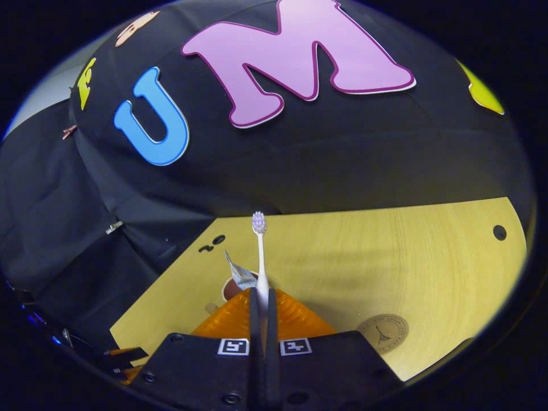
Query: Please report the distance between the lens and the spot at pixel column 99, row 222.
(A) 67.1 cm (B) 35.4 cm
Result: A
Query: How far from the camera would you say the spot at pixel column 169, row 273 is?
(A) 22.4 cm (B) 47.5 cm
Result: B
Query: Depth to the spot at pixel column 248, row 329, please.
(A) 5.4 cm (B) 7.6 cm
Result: B
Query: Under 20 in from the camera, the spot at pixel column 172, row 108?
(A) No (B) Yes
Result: B
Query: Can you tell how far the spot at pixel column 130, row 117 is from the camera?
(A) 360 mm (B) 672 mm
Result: A
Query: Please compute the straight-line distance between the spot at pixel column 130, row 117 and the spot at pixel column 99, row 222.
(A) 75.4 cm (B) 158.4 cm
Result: A
